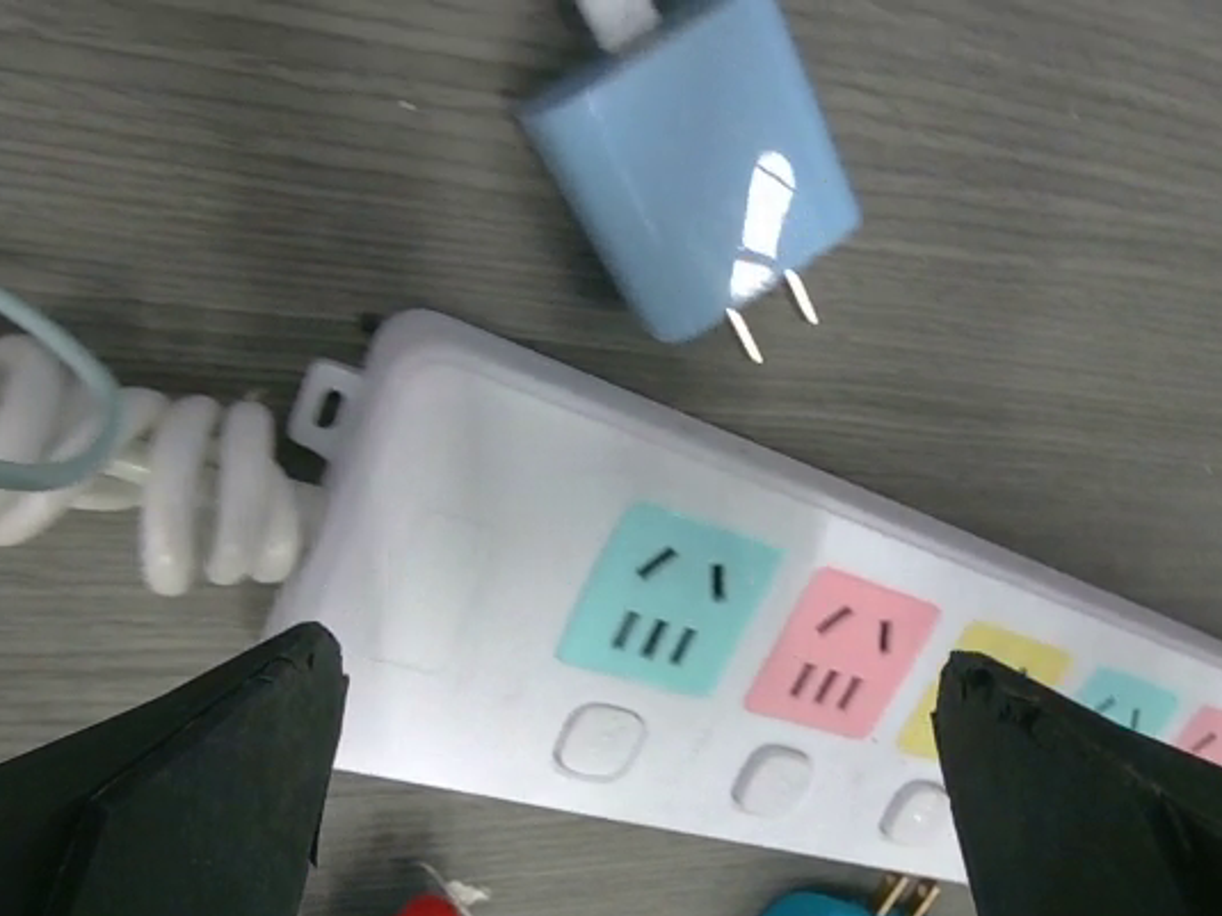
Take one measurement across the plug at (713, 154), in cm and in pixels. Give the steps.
Real size ≈ 4.2 cm
Edge pixels: (584, 231), (814, 95)
Size in pixels = √((814 - 584)² + (231 - 95)²) = 267 px
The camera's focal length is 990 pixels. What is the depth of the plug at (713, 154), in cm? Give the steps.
Distance from the camera = focal length · real size / size in pixels = 990 · 4.2 / 267 = 15.6 cm
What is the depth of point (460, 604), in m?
0.168
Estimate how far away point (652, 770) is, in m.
0.197
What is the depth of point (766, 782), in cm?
20.6
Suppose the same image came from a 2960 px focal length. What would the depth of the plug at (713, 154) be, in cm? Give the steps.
Distance from the camera = focal length · real size / size in pixels = 2960 · 4.2 / 267 = 46.6 cm
